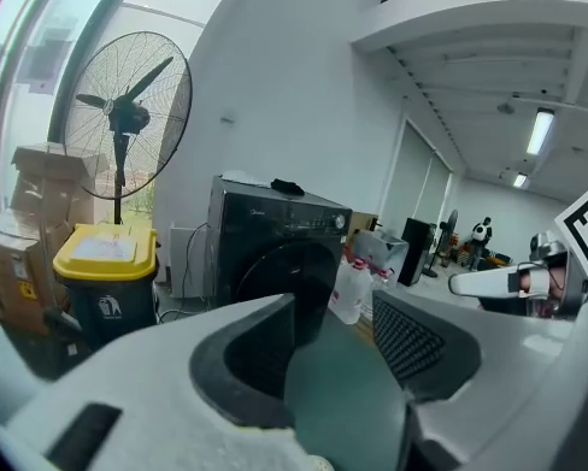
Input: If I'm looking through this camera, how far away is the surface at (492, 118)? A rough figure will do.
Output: 1.3 m.
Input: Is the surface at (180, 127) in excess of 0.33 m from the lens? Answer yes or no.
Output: Yes.
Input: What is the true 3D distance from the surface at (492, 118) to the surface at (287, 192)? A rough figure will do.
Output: 3.1 m.
